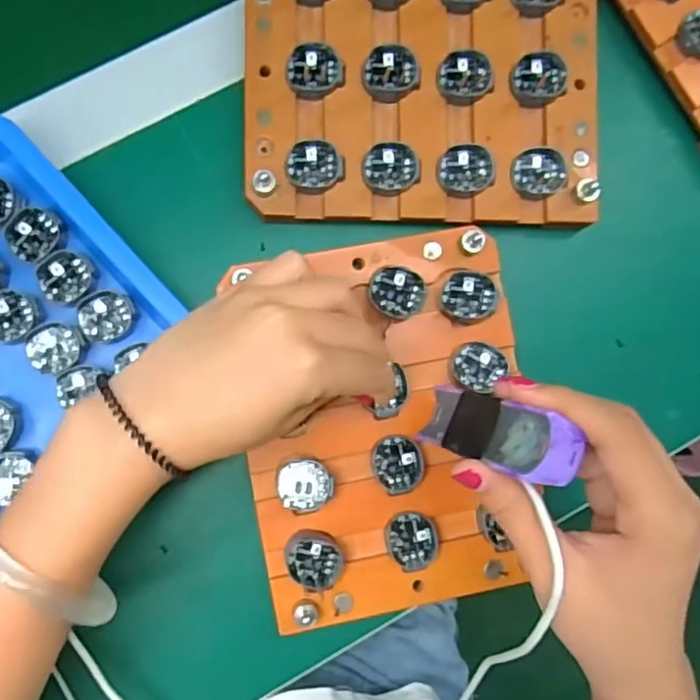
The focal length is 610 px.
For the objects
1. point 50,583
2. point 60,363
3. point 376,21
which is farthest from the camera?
point 376,21

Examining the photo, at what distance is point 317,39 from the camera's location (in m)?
0.330

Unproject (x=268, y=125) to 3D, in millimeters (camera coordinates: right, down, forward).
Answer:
(-43, -116, 322)

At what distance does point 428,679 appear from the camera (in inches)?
16.52

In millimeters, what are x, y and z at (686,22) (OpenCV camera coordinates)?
(182, -178, 353)

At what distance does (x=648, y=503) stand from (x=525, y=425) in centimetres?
4.9

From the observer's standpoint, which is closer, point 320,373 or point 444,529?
point 320,373

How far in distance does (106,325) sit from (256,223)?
95 millimetres

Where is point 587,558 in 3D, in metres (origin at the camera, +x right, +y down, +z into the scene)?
(0.089, 0.078, 0.231)

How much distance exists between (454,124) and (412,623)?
324 mm

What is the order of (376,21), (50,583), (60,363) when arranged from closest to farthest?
(50,583) → (60,363) → (376,21)

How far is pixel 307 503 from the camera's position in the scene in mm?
303

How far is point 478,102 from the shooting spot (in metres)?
0.337

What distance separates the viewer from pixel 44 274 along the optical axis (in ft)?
1.000

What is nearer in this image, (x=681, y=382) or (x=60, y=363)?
(x=60, y=363)

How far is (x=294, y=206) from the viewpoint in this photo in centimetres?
32.1

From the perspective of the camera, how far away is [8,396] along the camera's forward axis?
11.90 inches

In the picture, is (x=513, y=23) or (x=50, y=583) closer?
(x=50, y=583)

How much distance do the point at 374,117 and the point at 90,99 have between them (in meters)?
0.151

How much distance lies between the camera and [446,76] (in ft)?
1.092

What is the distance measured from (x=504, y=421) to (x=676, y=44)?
9.87 inches

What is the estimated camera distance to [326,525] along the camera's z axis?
312 millimetres

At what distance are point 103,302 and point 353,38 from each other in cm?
19.0
